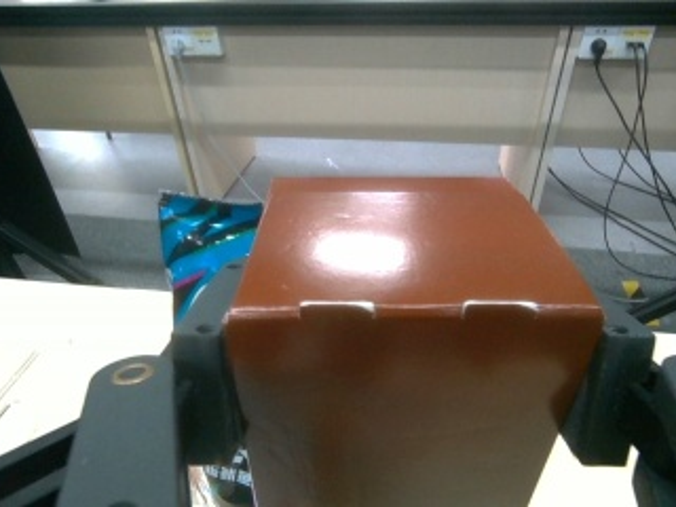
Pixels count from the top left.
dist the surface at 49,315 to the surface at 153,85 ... 125 cm
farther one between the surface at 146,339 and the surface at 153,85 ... the surface at 153,85
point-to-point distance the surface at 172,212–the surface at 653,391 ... 20 cm
